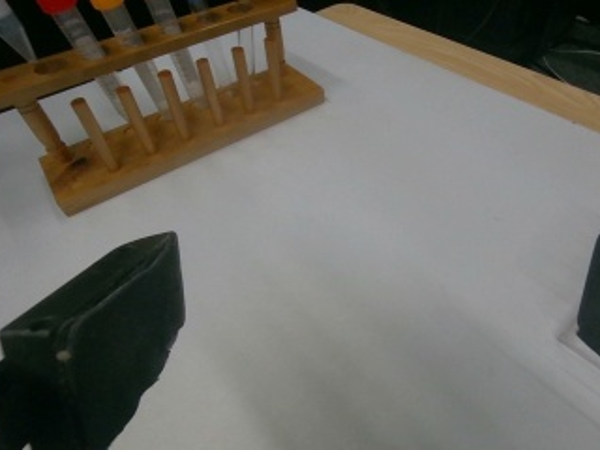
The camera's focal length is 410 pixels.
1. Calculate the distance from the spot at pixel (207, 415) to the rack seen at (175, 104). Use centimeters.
22.7 centimeters
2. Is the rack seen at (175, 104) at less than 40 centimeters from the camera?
yep
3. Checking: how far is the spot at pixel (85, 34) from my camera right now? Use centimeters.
29.1 centimeters
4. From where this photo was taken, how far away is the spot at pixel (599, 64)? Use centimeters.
150.7 centimeters
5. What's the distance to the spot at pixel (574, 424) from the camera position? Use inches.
7.3 inches
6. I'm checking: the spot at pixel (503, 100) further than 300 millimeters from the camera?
yep
